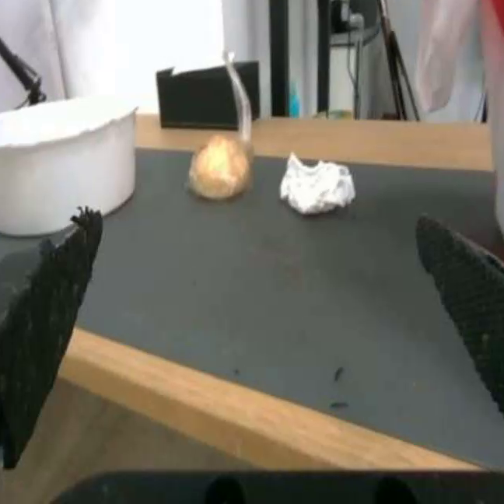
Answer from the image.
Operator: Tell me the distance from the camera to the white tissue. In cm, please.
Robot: From where the picture was taken, the white tissue is about 43.7 cm away.
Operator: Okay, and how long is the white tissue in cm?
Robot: The length of the white tissue is about 8.7 cm.
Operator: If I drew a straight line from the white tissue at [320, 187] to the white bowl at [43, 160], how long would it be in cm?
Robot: From the white tissue at [320, 187] to the white bowl at [43, 160] it is 31.2 cm.
